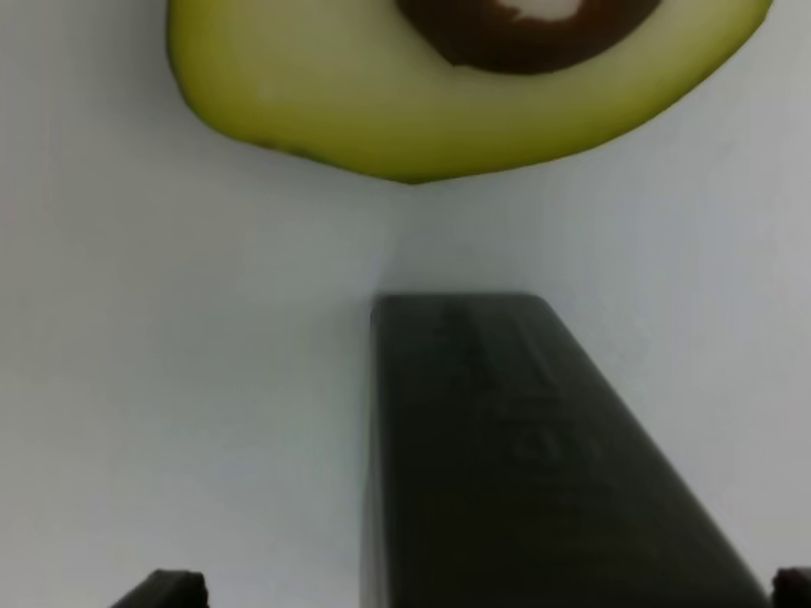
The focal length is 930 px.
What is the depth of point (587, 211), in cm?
15.7
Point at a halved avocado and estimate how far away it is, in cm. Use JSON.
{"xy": [398, 91], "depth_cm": 11.8}
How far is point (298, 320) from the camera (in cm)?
15.7
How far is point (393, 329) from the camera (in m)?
0.14
